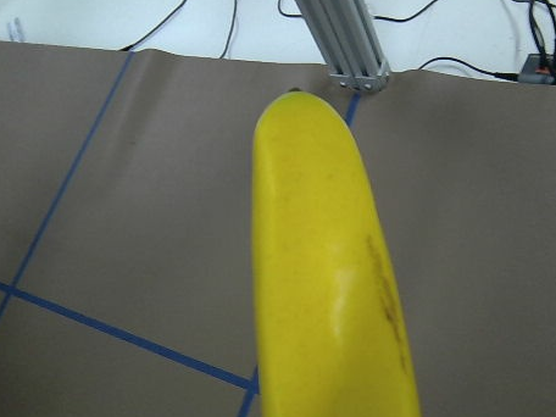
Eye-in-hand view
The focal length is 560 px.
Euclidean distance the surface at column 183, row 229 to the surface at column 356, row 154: 554 mm
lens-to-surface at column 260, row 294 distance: 146 mm
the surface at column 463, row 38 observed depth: 763 mm
